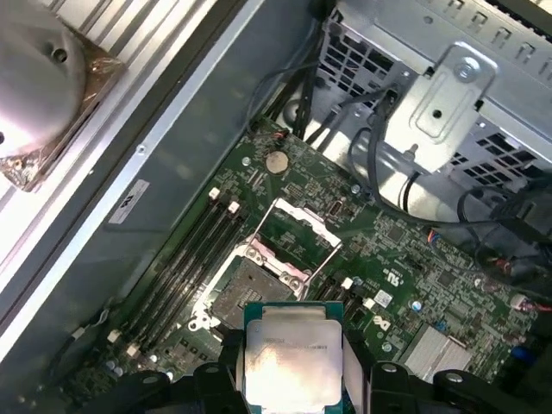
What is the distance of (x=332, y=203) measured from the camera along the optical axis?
30.3cm

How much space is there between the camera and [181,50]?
0.526 feet

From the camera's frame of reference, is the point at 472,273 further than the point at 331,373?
Yes

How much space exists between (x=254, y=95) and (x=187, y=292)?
0.577 ft

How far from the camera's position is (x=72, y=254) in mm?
157

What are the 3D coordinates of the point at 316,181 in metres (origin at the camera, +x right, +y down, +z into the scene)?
(0.038, -0.026, 0.307)

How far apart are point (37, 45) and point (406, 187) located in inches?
13.44

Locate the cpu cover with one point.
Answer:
(309, 217)

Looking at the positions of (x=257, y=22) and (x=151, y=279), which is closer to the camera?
(x=257, y=22)

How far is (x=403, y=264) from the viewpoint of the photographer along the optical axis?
30.1 cm

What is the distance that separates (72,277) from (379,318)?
0.239m

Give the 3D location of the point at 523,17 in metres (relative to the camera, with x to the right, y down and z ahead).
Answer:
(0.167, -0.129, 0.227)

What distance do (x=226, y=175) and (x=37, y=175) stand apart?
7.35 inches

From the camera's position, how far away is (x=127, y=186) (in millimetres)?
159

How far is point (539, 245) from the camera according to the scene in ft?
0.801

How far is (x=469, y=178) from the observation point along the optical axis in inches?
12.35

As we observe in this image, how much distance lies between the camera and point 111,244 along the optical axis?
212 mm

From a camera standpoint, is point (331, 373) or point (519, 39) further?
point (519, 39)
